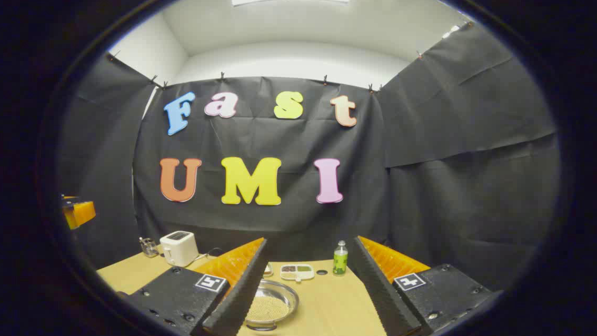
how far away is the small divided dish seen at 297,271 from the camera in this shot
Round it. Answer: Approx. 68 cm
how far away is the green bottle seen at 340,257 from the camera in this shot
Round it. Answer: Approx. 63 cm
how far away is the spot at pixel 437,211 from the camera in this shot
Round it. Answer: Approx. 63 cm
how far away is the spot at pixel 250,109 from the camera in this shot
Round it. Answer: Approx. 107 cm
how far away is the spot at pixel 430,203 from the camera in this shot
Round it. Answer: Approx. 69 cm
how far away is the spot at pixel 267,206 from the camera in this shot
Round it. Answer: Approx. 99 cm
